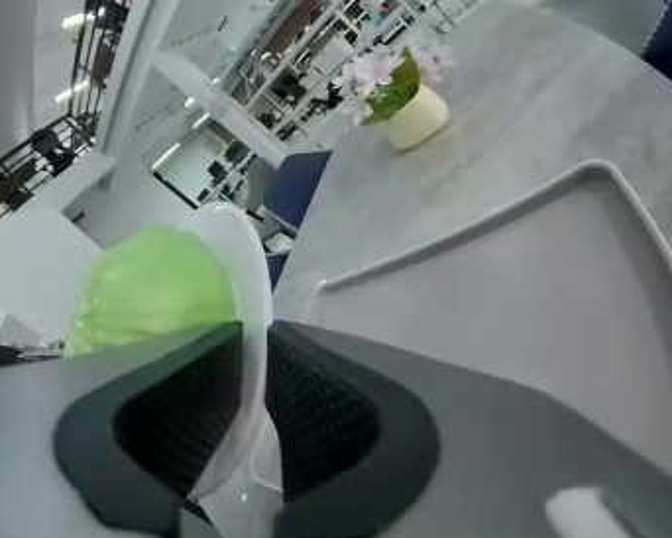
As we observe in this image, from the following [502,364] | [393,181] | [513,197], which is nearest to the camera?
[502,364]

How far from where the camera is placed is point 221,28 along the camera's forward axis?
2.073 metres

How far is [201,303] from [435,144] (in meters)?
0.507

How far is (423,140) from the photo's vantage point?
0.529m

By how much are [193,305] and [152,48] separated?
3.782 metres

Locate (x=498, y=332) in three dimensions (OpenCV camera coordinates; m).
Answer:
(0.135, 0.057, 0.256)

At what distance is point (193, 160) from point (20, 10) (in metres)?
4.148

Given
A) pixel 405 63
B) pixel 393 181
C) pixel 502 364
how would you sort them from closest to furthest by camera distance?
1. pixel 502 364
2. pixel 405 63
3. pixel 393 181

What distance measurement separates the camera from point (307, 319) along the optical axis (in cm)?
44.5

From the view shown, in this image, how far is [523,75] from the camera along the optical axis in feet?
1.296

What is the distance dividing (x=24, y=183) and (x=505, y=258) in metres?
5.626

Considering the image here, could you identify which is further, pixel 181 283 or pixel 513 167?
pixel 513 167

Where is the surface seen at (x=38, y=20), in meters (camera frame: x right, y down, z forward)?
(-4.417, -3.532, 1.969)

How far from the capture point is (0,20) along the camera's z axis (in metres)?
1.513

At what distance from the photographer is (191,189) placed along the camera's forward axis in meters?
5.243

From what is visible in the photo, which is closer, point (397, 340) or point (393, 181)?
point (397, 340)

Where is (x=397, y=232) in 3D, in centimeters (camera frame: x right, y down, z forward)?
(9.2, -5.1, 45.1)

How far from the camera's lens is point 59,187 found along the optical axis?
3.124m

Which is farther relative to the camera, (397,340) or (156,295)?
(397,340)

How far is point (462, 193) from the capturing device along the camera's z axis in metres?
0.390

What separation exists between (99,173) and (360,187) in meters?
5.003

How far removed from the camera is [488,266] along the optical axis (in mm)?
294

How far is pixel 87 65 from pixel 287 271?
4.779m
